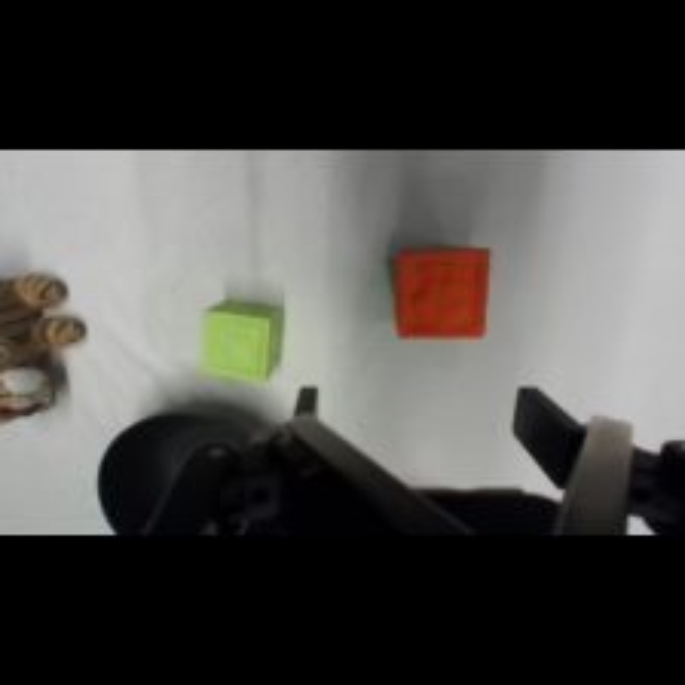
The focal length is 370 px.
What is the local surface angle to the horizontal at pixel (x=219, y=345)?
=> 3°
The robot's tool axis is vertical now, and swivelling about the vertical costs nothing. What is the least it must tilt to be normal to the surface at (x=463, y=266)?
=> 6°
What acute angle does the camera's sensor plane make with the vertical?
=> 75°
